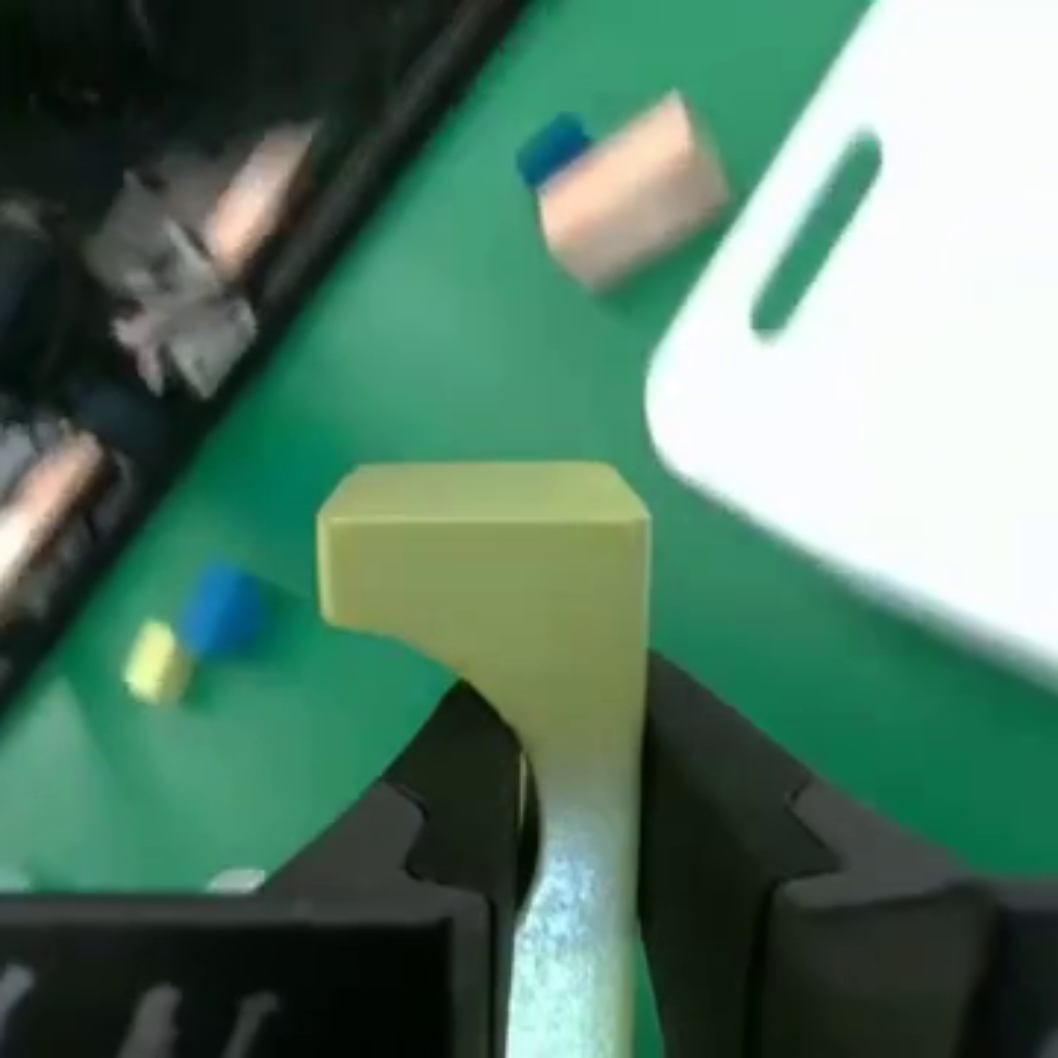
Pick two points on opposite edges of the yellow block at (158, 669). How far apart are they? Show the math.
True size ≈ 3.2 cm
Opposite edges: (148, 701), (172, 629)
Size in pixels = sqrt((172 - 148)^2 + (701 - 629)^2) = 76 px
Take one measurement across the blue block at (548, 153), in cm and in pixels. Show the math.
True size ≈ 3.0 cm
Opposite edges: (521, 177), (581, 125)
Size in pixels = sqrt((581 - 521)^2 + (177 - 125)^2) = 79 px
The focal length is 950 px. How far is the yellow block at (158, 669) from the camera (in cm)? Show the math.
Depth = focal length * true size / size in pixels = 950 * 3.2 / 76 = 40.0 cm
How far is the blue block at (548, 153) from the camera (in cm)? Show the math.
Depth = focal length * true size / size in pixels = 950 * 3.0 / 79 = 36.1 cm
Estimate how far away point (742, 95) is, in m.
0.34
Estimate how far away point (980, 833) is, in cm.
19.8
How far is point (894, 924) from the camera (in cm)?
4.5
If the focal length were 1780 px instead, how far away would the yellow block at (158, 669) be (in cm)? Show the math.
Depth = focal length * true size / size in pixels = 1780 * 3.2 / 76 = 74.9 cm
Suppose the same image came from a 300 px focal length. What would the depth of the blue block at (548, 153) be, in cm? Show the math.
Depth = focal length * true size / size in pixels = 300 * 3.0 / 79 = 11.4 cm
